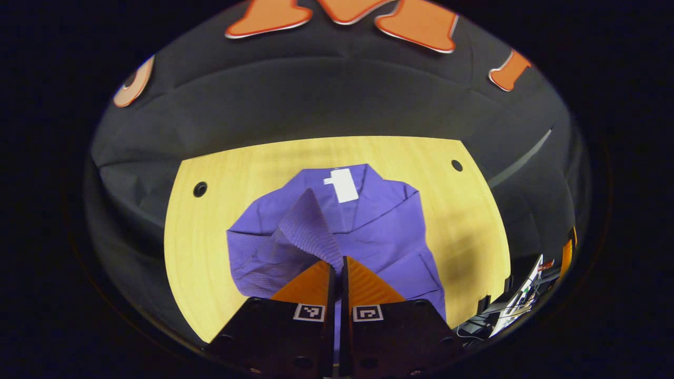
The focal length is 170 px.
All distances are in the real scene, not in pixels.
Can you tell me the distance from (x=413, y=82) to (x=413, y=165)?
29.2 centimetres

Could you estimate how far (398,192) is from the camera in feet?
1.411

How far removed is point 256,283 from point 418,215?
1.368 ft

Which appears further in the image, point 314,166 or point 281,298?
point 314,166

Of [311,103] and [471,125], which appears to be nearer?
[311,103]

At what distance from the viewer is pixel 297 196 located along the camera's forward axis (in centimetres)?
40.3

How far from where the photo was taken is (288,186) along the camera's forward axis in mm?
415

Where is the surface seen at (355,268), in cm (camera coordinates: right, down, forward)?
(1.6, 6.6, 11.9)

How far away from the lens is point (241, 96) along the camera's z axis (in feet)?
0.839

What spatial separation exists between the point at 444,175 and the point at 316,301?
0.571 metres

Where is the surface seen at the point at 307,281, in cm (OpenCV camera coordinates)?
(-1.9, 6.7, 9.9)

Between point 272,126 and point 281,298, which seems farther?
point 272,126

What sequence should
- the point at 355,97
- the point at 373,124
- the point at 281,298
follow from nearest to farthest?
the point at 281,298
the point at 355,97
the point at 373,124

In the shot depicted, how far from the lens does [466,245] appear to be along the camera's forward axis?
36.8 centimetres

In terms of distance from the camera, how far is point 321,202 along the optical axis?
40.4cm

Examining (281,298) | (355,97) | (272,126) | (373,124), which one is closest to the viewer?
(281,298)

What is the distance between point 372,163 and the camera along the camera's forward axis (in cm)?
47.7

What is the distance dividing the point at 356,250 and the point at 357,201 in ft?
0.447

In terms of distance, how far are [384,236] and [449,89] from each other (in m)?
0.452

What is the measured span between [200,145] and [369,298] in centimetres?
55.0

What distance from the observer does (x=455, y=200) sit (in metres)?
0.438

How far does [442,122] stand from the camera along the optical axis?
438mm

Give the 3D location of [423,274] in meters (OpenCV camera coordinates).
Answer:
(0.211, 0.220, 0.324)
